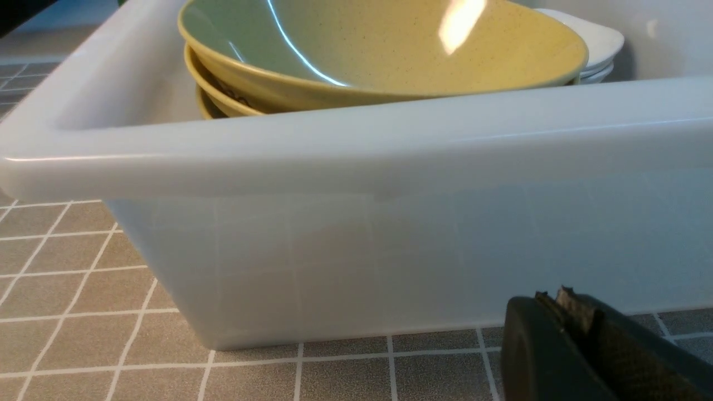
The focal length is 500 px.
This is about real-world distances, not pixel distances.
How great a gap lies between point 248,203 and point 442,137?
0.08m

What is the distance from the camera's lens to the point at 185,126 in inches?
6.61

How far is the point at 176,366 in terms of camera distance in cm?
26.4

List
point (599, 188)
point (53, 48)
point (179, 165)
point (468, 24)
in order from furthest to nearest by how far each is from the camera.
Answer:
1. point (53, 48)
2. point (468, 24)
3. point (599, 188)
4. point (179, 165)

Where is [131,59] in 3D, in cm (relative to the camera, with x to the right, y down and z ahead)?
(-10.9, -7.1, 24.3)

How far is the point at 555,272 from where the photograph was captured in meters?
0.23

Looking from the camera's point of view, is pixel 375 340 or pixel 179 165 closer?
pixel 179 165

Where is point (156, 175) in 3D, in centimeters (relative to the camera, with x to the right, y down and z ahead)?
(-6.3, -1.0, 15.7)

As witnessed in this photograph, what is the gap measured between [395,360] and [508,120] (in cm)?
14.8

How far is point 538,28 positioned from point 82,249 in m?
0.33

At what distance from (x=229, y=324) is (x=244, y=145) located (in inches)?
5.00

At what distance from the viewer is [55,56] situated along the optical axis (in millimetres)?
662

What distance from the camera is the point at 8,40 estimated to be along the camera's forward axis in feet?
2.38

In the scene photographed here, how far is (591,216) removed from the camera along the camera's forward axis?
0.20 meters

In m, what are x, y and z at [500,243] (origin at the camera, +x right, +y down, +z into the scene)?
(0.060, 0.015, 0.215)

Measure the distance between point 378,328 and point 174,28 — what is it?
8.29 inches

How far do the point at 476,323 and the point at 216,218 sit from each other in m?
0.15

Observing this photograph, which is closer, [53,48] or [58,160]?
[58,160]

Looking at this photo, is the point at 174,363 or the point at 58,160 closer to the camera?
the point at 58,160

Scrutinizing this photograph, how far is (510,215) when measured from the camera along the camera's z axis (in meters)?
0.20

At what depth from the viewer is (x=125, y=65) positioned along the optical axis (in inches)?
9.31

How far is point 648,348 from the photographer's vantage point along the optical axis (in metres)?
0.09

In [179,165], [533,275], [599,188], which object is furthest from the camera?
[533,275]
